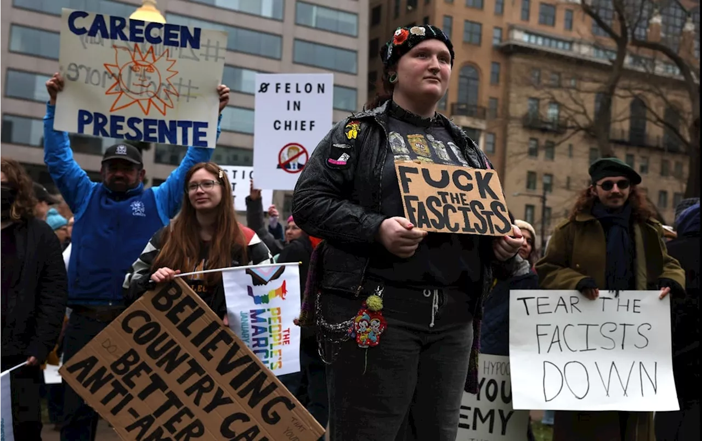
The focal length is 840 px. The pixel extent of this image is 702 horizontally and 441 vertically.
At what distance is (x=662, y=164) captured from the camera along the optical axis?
66.7m

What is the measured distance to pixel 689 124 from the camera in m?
24.2

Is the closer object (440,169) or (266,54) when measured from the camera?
(440,169)

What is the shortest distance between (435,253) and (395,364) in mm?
405

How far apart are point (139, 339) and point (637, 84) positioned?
23.0 metres

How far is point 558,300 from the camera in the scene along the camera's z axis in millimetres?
5004

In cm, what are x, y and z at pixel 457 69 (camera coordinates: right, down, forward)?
(759, -1075, 5966)

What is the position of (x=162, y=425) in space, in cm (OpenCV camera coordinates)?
(-81, 88, 360)

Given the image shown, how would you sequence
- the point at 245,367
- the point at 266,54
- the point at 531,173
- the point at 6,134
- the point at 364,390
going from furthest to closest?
the point at 531,173, the point at 266,54, the point at 6,134, the point at 245,367, the point at 364,390

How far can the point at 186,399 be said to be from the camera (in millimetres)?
3613

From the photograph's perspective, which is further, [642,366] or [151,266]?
[642,366]

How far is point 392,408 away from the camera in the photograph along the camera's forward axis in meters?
2.86

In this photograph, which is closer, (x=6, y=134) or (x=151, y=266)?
(x=151, y=266)

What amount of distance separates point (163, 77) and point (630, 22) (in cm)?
1892

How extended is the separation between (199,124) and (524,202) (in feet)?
183

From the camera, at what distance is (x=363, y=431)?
9.40 feet

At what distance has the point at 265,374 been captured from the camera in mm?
3635

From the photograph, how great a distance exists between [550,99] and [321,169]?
2413cm

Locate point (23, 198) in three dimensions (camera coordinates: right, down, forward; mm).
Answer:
(-1775, -118, 4551)

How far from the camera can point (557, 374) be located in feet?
16.1

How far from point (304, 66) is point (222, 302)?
46.6 m

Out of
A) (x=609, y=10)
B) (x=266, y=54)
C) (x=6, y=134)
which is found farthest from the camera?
(x=266, y=54)

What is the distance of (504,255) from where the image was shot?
2994 mm
